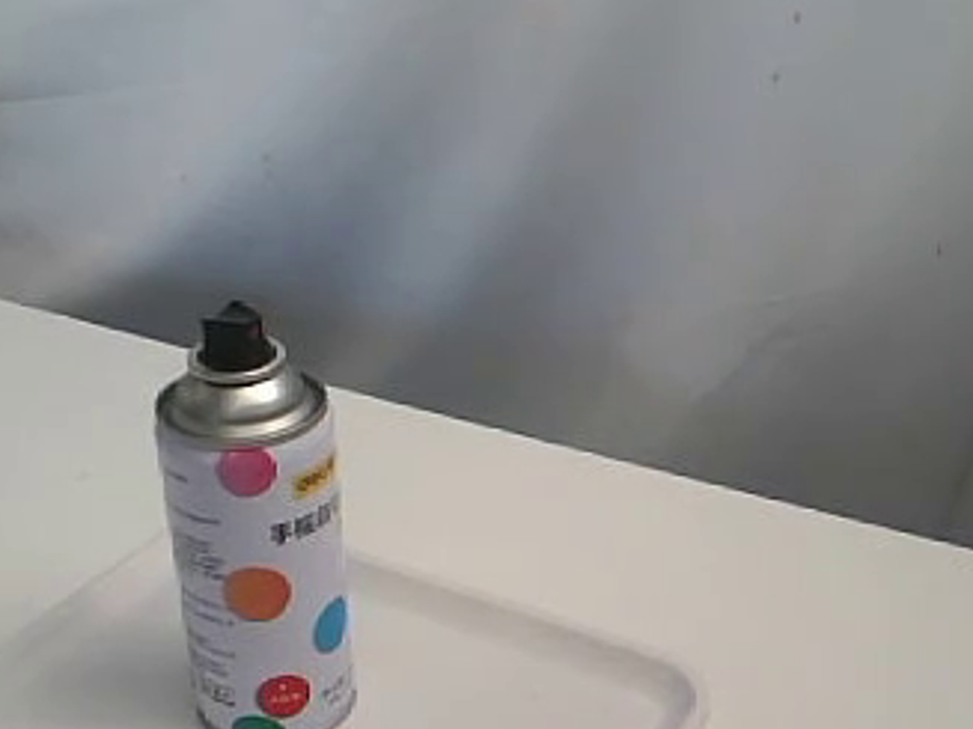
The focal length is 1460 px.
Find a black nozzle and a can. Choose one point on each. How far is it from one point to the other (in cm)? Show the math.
Black nozzle: pixel (239, 346), depth: about 46.5 cm
Can: pixel (245, 432), depth: about 46.0 cm
Offset in the image plane: about 2.8 cm
Depth offset = 46.5 - 46.0 = 0.5 cm
Total distance = sqrt(offset in the image plane^2 + depth offset^2) = sqrt(2.8^2 + 0.5^2) = 2.8 cm
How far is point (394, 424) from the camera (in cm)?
75.6
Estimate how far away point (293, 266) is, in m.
0.955
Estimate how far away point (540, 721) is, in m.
0.564
